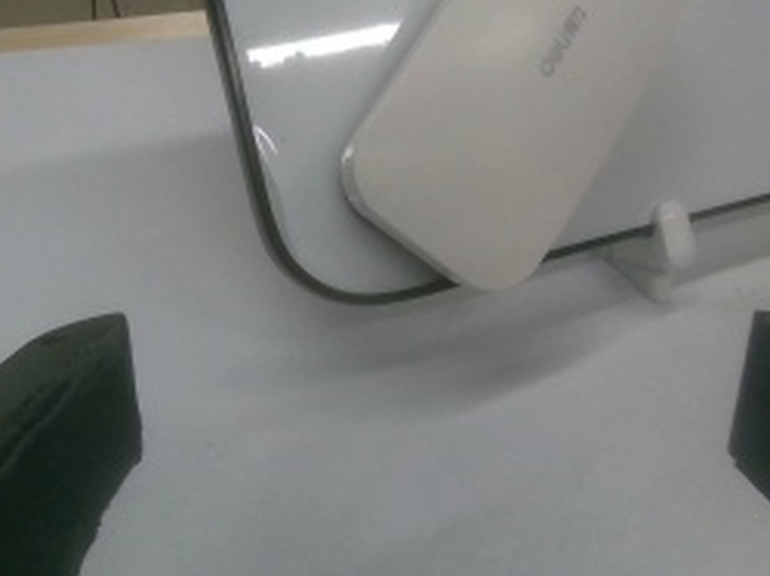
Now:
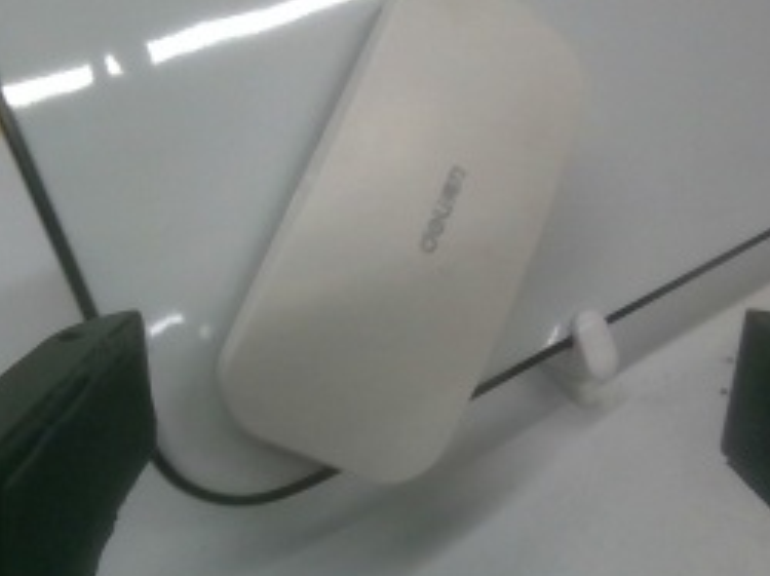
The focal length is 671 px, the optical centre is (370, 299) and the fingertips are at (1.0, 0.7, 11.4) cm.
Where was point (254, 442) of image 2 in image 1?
[364, 233]
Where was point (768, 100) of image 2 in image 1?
out of view
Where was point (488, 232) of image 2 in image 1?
[599, 72]
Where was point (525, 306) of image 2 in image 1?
[612, 184]
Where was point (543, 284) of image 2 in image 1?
[632, 169]
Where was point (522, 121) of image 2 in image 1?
out of view
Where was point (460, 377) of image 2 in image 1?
[557, 200]
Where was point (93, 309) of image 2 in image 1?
[247, 114]
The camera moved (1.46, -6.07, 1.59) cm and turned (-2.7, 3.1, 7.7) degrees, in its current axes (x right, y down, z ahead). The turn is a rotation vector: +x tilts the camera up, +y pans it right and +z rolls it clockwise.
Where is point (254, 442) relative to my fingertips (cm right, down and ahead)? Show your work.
In image 1: (364, 233)
Lens distortion: small
With the camera's turn undone = (364, 233) rotated by (2.7, -3.1, -7.7) degrees = (317, 205)
Disparity in y = 205 − 442 = -237 px
Pixels from centre = 205 − 299 = -94 px
Depth = (focal length × move down − pixels from centre × move ahead) / disparity = (671 × (-6.07) − (-94) × 1.59) / (-237) = (-4072.97 − (-149.46)) / (-237) = -3923.51 / (-237) = 16.6 cm
Right of the camera = (x − centre x) × depth / focal length = (254 − 370) × 16.6 / 671 = -2.9 cm
Down from the camera = (y − centre y) × depth / focal length = (442 − 299) × 16.6 / 671 = 3.5 cm
From the fingertips = (right, down, depth) − fingertips = (-2.9, 3.5, 16.6) − (1.0, 0.7, 11.4) = (-3.9, 2.8, 5.2) cm
If I closed now, would that point be between the fingertips? no
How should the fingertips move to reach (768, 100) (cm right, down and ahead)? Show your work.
In image 1: out of view, so can't triangulate
Depth by eye ≈ 24.9 cm
Right of the camera ≈ 14.9 cm
Down from the camera ≈ -7.5 cm
From the fingertips = (right, down, depth) − fingertips = (14.9, -7.5, 24.9) − (1.0, 0.7, 11.4) = (13.9, -8.2, 13.5) cm
If I closed now, would that point be between the fingertips? no
